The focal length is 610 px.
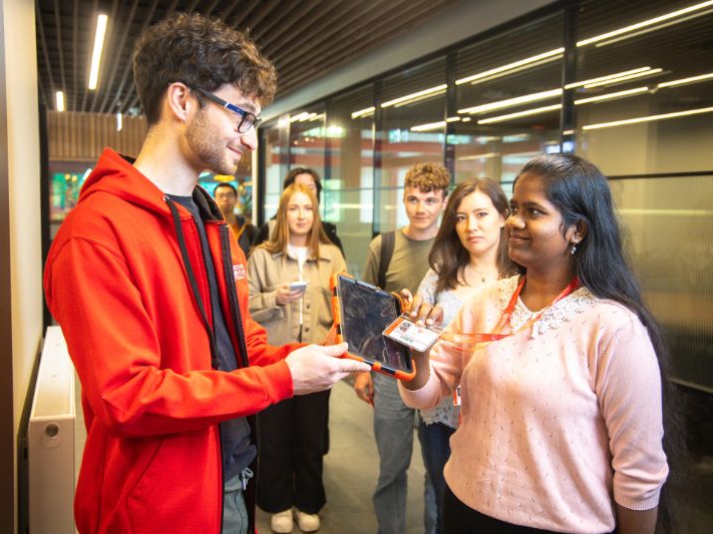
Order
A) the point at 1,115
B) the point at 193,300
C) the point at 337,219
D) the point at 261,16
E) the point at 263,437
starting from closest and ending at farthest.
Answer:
the point at 193,300 < the point at 1,115 < the point at 263,437 < the point at 261,16 < the point at 337,219

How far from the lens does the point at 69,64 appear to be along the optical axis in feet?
25.8

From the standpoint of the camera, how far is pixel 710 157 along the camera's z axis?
305 centimetres

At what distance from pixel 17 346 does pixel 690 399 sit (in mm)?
3237

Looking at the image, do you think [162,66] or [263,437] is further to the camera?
[263,437]

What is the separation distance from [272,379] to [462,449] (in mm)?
613

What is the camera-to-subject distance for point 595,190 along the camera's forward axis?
1.53 metres

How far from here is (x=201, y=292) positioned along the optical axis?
143 centimetres

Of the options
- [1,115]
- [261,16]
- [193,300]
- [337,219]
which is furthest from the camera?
[337,219]

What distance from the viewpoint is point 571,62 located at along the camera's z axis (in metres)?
3.98

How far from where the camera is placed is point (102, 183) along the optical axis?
134 cm

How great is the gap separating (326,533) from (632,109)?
9.74 ft

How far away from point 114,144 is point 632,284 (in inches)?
556

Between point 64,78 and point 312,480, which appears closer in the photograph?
point 312,480

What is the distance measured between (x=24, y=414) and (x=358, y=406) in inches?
136

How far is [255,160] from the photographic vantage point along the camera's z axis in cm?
1182

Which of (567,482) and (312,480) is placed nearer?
(567,482)

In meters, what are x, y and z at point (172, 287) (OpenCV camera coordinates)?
(-0.40, 0.04, 1.32)

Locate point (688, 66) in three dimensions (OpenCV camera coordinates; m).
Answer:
(1.72, -1.04, 3.17)

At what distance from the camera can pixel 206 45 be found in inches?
55.8

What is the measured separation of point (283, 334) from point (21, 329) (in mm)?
1302

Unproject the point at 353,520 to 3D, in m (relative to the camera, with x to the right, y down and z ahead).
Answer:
(-0.02, 1.47, 3.51)

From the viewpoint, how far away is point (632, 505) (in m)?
1.40
